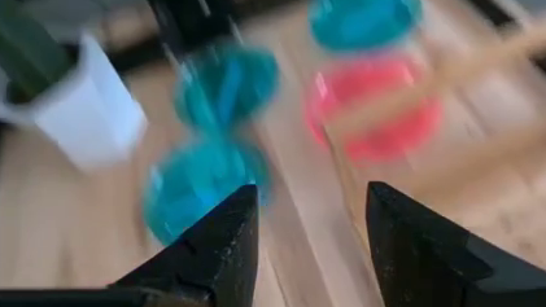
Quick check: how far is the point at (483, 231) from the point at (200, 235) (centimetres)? Approx. 39.7 cm
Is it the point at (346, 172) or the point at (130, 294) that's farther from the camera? The point at (346, 172)
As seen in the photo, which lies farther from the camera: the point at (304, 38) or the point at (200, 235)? The point at (304, 38)
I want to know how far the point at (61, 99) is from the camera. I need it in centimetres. Approx. 46.8 cm
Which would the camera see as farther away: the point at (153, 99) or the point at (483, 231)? The point at (153, 99)
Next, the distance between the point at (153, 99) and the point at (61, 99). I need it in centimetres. Approx. 17.7 cm
